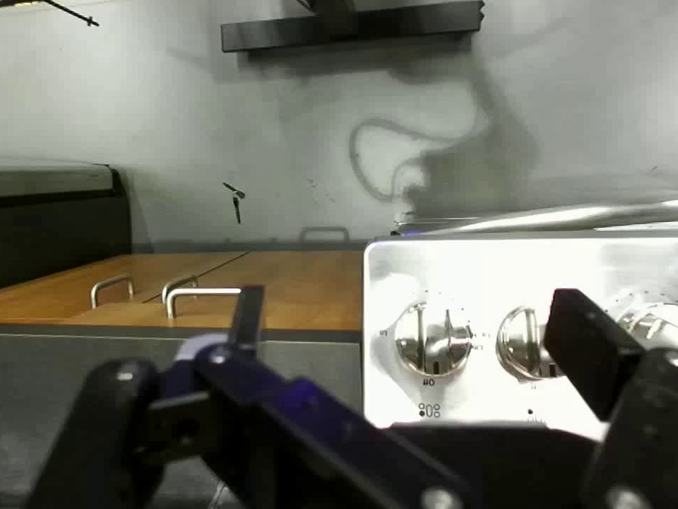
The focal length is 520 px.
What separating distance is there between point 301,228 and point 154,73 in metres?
0.534

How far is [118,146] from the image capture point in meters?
1.324

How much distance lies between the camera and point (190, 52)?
125.2 centimetres

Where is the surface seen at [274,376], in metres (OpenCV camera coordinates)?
(-0.013, 0.025, 0.104)

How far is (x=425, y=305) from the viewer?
0.358m

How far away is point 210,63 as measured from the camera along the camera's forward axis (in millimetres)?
1250

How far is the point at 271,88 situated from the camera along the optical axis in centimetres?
124.4

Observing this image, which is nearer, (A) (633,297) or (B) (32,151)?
(A) (633,297)

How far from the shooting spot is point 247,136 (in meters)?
1.275

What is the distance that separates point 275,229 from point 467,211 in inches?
18.63

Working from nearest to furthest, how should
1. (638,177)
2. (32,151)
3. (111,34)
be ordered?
(638,177), (111,34), (32,151)

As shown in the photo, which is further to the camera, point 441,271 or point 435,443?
point 441,271

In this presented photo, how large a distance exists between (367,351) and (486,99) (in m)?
0.973

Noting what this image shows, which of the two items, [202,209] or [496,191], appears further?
[202,209]

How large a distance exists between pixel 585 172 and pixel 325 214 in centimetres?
59.7

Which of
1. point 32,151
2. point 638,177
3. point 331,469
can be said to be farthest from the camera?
point 32,151

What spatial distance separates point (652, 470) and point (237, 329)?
87 millimetres

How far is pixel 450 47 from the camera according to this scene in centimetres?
117.4

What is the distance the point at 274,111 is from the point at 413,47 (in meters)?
0.354

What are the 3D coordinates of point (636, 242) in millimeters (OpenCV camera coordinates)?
(194, -8, 349)

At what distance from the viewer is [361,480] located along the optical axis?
7.4 cm

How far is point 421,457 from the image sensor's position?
0.078 metres

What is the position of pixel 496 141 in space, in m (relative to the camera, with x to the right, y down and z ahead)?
(0.358, -0.257, 1.199)
